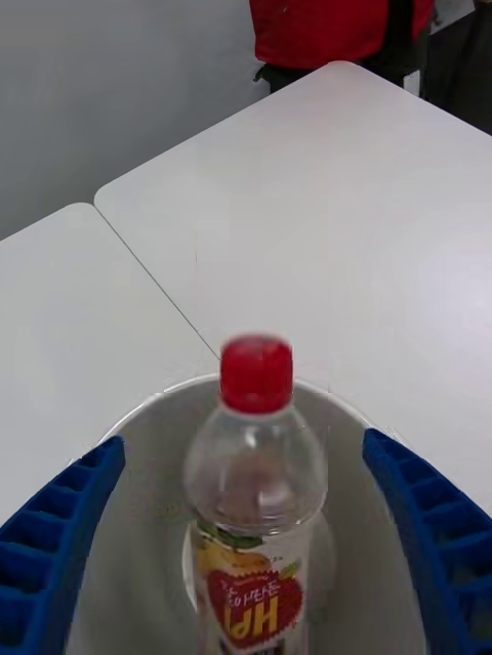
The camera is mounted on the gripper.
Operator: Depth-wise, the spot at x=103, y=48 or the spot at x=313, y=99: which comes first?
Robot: spot at x=313, y=99
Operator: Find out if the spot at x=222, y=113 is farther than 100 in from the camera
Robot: nope
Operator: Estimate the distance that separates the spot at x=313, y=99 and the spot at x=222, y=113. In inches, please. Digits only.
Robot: 20.3
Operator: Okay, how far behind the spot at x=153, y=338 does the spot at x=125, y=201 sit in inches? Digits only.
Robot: 5.3
